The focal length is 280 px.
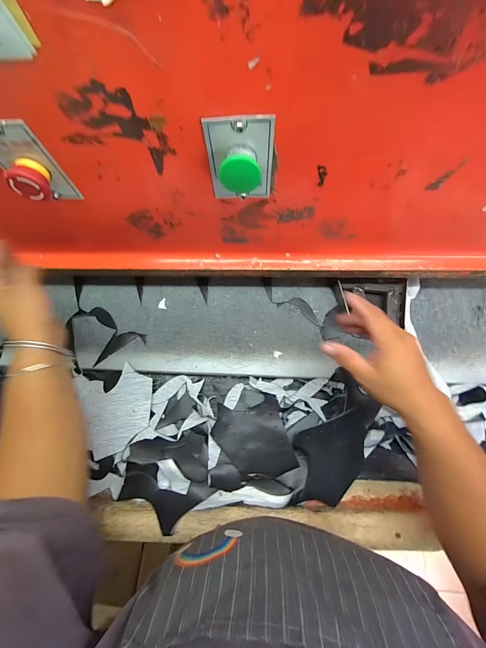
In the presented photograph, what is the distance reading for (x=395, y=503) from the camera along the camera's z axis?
404 millimetres

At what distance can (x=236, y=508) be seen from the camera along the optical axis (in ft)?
1.285

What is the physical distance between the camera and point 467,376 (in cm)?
43.8

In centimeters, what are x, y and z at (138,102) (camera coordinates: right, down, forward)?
(-8.2, -17.4, 22.1)

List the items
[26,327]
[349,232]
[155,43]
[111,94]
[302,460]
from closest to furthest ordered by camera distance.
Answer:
[155,43]
[111,94]
[26,327]
[349,232]
[302,460]

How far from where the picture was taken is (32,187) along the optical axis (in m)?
0.278

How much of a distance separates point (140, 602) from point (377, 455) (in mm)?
357

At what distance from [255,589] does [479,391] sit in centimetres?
42.0

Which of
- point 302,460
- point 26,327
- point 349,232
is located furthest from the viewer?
point 302,460

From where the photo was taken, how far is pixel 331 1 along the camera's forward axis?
164 mm

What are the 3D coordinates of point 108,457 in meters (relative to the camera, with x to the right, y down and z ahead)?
(-0.204, 0.201, 0.425)

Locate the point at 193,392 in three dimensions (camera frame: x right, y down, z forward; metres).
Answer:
(-0.082, 0.114, 0.464)

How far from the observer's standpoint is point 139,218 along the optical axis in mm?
355

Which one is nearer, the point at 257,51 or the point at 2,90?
the point at 257,51

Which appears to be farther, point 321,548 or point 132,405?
point 132,405

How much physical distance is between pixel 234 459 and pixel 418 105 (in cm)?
45.1

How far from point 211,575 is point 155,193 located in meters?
0.363

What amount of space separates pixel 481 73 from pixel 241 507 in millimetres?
504

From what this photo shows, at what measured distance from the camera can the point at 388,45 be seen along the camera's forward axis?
183mm

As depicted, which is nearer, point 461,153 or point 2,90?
point 2,90

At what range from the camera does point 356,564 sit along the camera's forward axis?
239 mm

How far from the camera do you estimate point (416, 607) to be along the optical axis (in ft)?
0.675

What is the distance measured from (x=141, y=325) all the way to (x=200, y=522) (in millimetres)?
307
